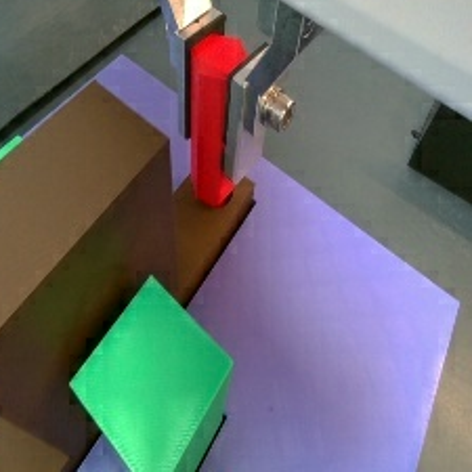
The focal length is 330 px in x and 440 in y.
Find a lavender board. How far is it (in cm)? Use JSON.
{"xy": [334, 292], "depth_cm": 15.2}
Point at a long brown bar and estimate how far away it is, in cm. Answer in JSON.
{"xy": [61, 229], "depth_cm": 7.4}
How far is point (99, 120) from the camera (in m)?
0.089
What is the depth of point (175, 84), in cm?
30.7
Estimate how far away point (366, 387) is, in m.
0.133
